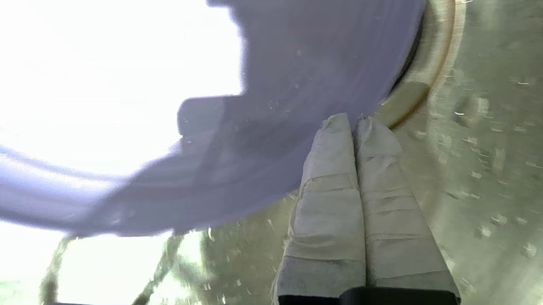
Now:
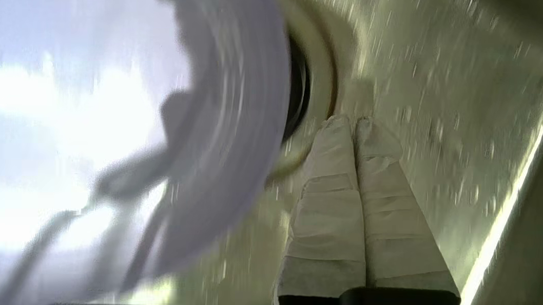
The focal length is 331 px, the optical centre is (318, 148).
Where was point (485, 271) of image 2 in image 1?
out of view
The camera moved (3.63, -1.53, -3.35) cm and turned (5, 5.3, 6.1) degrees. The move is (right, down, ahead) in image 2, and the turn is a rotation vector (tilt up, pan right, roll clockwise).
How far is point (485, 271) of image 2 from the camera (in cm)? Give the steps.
Same point in image 1: out of view, so can't triangulate
Depth by eye: about 27.1 cm
